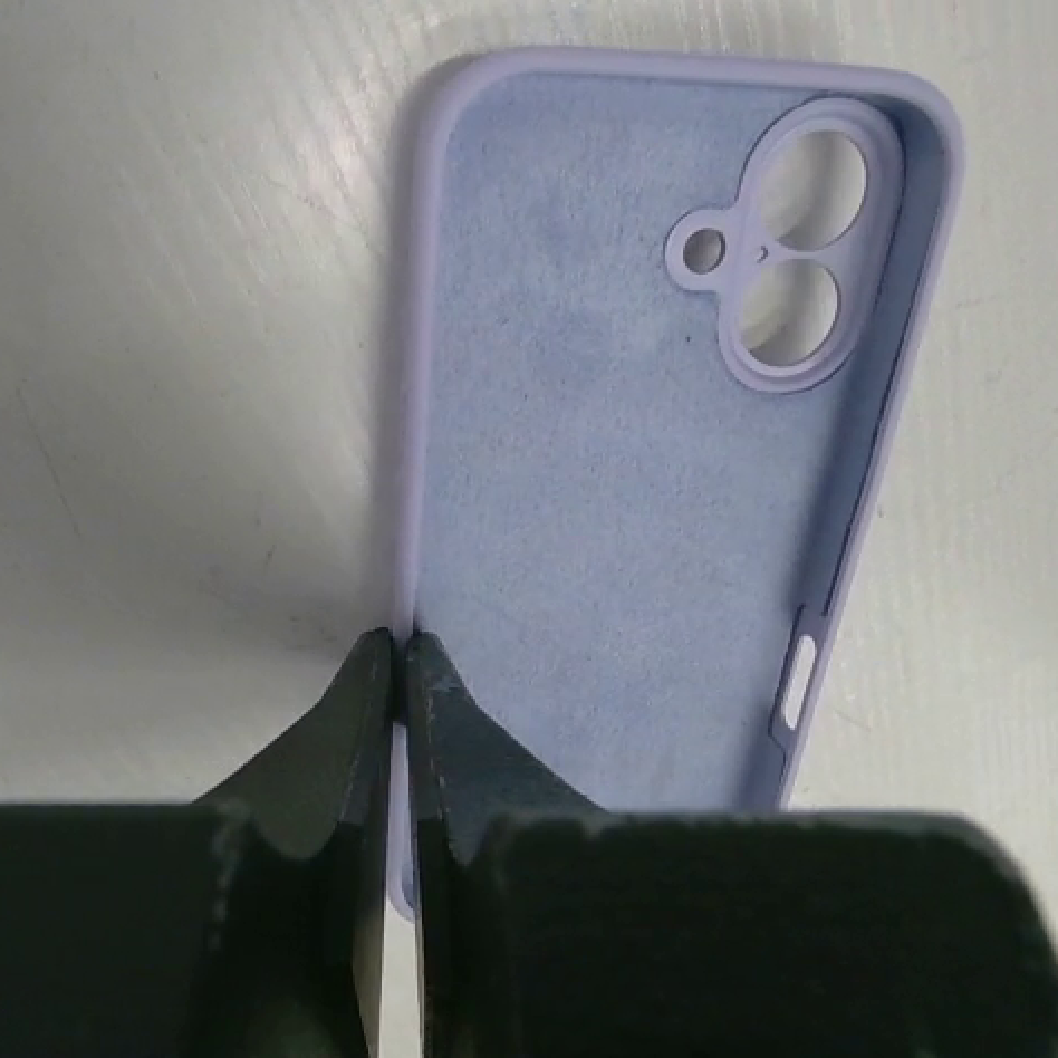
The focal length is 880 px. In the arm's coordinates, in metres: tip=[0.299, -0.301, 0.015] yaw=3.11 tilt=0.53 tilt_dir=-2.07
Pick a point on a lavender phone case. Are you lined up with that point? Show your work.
Lavender phone case: pixel (635, 507)
Spot straight below the gripper: (398, 650)
Offset right in the picture ≈ 0.040 m
Offset up in the picture ≈ 0.024 m
Picture right, in the arm's axes = (cos(yaw), sin(yaw)) = (cos(3.11), sin(3.11)) = (-1.000, 0.032)
Picture up, in the arm's axes = (-sin(yaw), cos(yaw)) = (-0.032, -1.000)
Move = offset right · picture right + offset up · picture up = 0.040 · (-1.000, 0.032) + 0.024 · (-0.032, -1.000) = (-0.041, -0.023) m
New position = tip + move = (0.299, -0.301) + (-0.041, -0.023) = (0.258, -0.324) m
Distance to move = √((-0.041)² + (-0.023)²) = 0.047 m
Lined up (within 0.02 m)? 0.047 ≥ 0.02, so no
